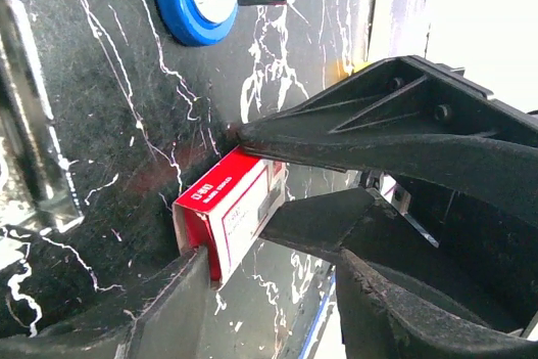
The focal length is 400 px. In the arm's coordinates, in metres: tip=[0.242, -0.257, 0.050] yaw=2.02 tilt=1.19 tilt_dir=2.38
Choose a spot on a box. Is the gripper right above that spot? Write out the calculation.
Box: pixel (223, 213)
Where the gripper would land: (232, 246)
Error right in the image: about -0.004 m
Error up in the image: about 0.017 m
Image right, in the arm's axes = (cos(yaw), sin(yaw)) = (cos(2.02), sin(2.02)) = (-0.434, 0.901)
Image up, in the arm's axes = (-sin(yaw), cos(yaw)) = (-0.901, -0.434)
Move = error right * image right + error up * image up = -0.004 * (-0.434, 0.901) + 0.017 * (-0.901, -0.434) = (-0.014, -0.011) m
Target = tip + move = (0.242, -0.257) + (-0.014, -0.011) = (0.228, -0.268) m
Length of the move = sqrt((-0.014)^2 + (-0.011)^2) = 0.018 m
Lined up (within 0.02 m)? 0.018 < 0.02, so yes
